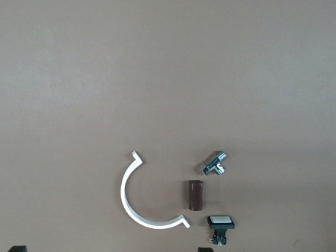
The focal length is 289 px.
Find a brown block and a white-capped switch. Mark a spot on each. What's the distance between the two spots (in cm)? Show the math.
Brown block: at (196, 194), depth ≈ 60.1 cm
White-capped switch: at (220, 224), depth ≈ 60.5 cm
Gap across the image ≈ 8.0 cm
Depth gap = 60.5 - 60.1 = 0.4 cm
Distance = √(gap across the image² + depth gap²) = √(8.0² + 0.4²) = 8.0 cm
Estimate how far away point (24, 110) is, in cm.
61.6
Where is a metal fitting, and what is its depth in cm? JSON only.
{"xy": [215, 162], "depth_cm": 59.6}
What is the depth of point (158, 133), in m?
0.61
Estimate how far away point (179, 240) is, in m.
0.65
